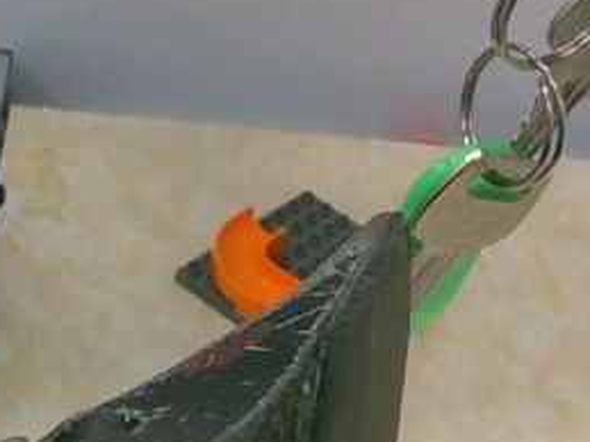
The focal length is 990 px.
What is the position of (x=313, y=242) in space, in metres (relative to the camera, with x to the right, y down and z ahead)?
(0.014, 0.014, 0.677)

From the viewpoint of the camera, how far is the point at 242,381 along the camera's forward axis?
91 millimetres

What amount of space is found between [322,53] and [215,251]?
243mm

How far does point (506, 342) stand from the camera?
0.67 meters

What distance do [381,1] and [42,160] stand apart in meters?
0.28

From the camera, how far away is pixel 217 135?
0.78 m

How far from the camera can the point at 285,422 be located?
0.264 feet

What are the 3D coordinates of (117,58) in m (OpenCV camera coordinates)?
(-0.134, -0.128, 0.810)

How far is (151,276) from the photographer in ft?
2.16

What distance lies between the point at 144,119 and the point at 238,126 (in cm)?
6.9

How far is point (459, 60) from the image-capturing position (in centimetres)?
84.0

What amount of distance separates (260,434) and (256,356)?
0.02 meters

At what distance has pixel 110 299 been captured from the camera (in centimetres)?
63.7

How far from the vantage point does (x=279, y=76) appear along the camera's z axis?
0.84 m

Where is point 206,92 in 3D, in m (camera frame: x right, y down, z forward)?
(-0.069, -0.106, 0.839)

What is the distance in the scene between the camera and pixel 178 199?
71.7 cm

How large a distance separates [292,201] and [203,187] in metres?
0.07
